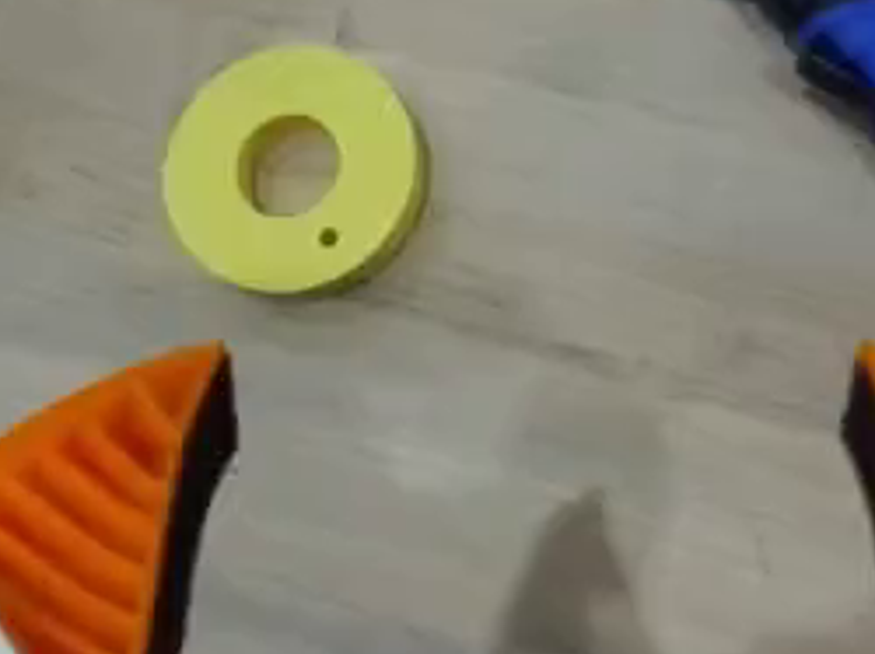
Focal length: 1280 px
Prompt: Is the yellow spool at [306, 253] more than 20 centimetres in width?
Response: no

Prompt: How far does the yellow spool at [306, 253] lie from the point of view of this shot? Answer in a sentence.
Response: I'd estimate 42.8 centimetres.

